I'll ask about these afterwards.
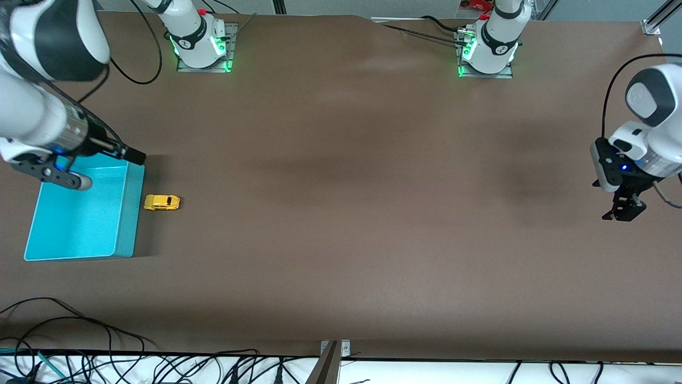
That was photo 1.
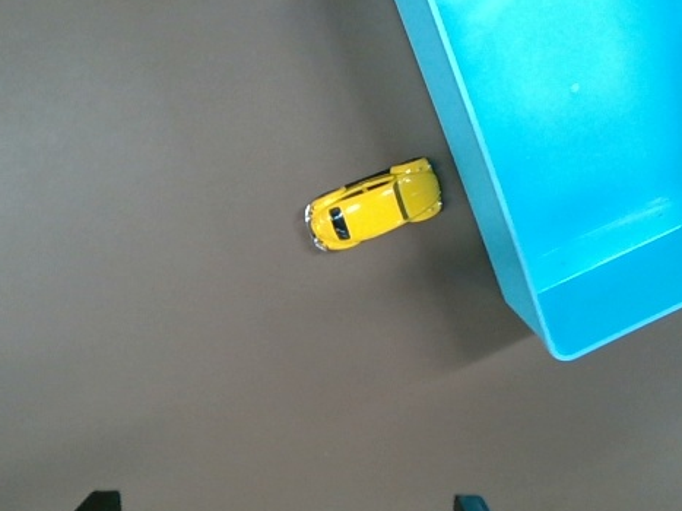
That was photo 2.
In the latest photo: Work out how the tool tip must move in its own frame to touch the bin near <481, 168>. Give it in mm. Right 115 mm, up 124 mm, forward 235 mm
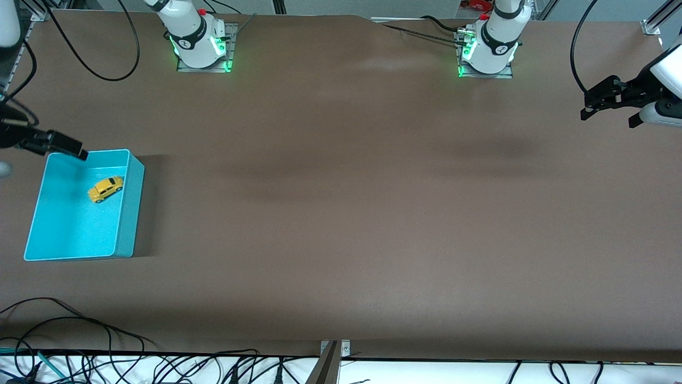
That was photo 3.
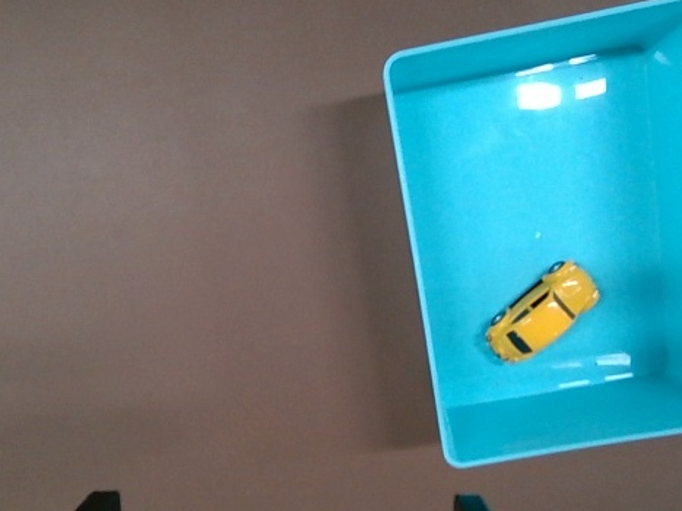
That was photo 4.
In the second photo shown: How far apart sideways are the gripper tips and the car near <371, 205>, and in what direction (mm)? Right 45 mm
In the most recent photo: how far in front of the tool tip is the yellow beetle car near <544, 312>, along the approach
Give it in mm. Roughly 336 mm
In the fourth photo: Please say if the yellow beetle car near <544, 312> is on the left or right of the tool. Right
